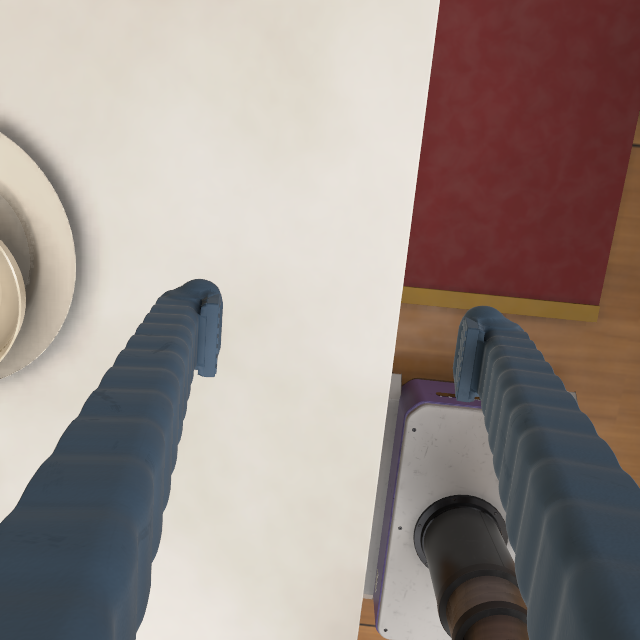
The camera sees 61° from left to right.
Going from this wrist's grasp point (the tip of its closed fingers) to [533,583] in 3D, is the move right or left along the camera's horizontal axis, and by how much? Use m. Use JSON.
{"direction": "right", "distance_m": 0.034}

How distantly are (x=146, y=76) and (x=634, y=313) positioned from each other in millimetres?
1201

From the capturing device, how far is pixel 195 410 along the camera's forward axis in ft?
1.95

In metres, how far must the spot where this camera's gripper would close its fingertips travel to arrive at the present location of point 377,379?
0.29

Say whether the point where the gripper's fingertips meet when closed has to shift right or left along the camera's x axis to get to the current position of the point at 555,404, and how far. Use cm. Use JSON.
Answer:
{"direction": "right", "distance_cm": 6.4}

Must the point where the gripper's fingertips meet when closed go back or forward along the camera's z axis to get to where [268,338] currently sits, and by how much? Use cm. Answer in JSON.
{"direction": "forward", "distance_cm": 27.2}

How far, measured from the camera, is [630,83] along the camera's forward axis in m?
1.17

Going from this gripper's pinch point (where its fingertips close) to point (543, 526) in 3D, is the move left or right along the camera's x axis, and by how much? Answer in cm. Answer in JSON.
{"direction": "right", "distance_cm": 3.6}

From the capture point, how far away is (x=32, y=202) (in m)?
0.54

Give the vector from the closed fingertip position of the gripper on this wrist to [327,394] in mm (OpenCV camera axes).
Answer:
(-2, 71, 283)

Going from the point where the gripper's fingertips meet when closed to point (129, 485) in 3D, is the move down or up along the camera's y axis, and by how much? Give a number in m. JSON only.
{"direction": "down", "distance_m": 0.022}

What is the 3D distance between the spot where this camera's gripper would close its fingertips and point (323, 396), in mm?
293

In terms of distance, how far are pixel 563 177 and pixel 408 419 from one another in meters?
0.64

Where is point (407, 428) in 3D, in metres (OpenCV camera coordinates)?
(0.178, 0.221, 1.113)

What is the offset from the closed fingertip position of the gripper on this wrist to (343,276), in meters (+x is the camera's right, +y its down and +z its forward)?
(0.014, -0.054, 0.255)

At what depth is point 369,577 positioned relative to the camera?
131.1 centimetres

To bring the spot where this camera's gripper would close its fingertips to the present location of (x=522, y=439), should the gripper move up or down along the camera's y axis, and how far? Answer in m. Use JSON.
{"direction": "down", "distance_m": 0.023}

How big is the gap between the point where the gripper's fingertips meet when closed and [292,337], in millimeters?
274

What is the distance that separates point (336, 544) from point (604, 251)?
979mm

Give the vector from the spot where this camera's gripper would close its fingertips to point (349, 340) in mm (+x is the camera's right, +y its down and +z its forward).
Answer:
(21, 12, 269)
